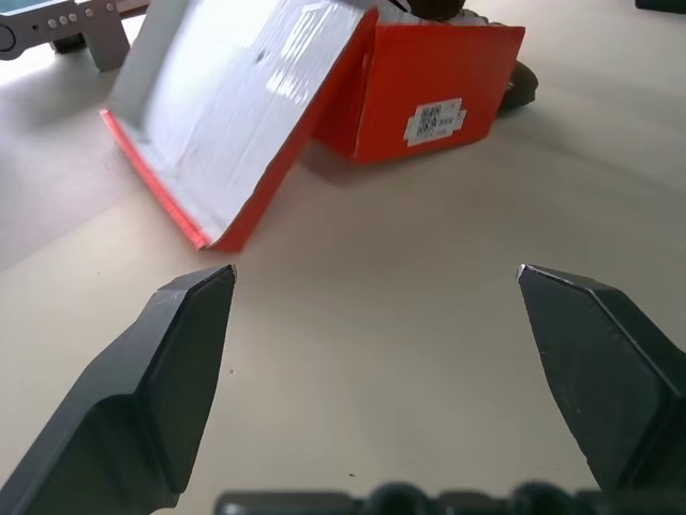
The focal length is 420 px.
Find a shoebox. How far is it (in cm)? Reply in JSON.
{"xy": [424, 90], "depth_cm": 24.3}
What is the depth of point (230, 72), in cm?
25.0
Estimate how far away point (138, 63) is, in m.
0.32
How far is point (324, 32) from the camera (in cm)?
21.2
